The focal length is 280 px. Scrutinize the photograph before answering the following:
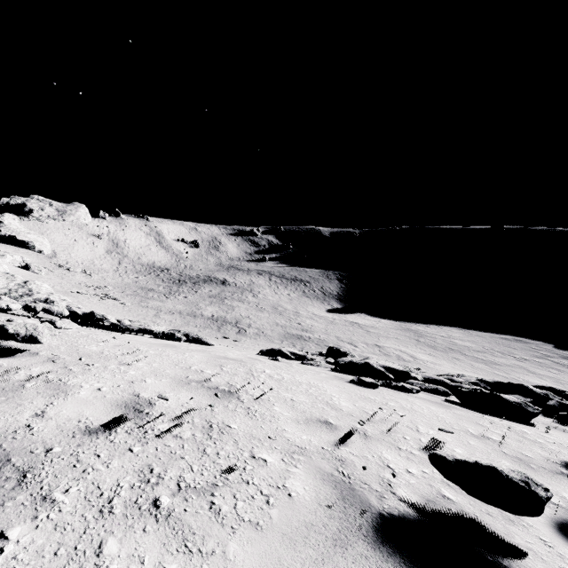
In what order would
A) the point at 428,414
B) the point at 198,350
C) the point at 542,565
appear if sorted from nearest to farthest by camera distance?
the point at 542,565 → the point at 428,414 → the point at 198,350

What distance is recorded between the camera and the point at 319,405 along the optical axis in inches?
152

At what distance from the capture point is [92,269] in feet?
197

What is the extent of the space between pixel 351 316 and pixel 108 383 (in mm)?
56236

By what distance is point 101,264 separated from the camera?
6612cm

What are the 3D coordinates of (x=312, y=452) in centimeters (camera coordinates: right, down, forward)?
(27, 156, 263)

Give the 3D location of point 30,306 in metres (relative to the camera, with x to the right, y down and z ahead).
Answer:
(-6.45, 0.58, 7.23)

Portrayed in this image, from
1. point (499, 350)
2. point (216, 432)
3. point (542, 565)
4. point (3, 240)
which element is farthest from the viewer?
point (3, 240)

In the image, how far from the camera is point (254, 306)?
49375 mm

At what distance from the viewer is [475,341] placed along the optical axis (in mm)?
41031

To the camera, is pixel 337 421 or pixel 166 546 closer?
pixel 166 546

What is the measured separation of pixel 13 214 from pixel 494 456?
9318 centimetres

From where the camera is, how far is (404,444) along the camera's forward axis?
10.2 feet

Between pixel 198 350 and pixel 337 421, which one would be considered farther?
pixel 198 350

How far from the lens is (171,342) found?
318 inches

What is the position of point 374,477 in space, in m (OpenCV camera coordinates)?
(0.77, 1.64, 2.41)

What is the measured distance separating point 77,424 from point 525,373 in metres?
38.4

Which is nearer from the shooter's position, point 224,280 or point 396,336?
point 396,336

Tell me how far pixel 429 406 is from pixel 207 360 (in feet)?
12.7

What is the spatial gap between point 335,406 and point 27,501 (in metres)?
3.20

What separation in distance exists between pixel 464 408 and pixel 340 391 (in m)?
2.71

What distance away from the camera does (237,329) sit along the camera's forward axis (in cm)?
3394

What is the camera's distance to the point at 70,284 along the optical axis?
1683 inches
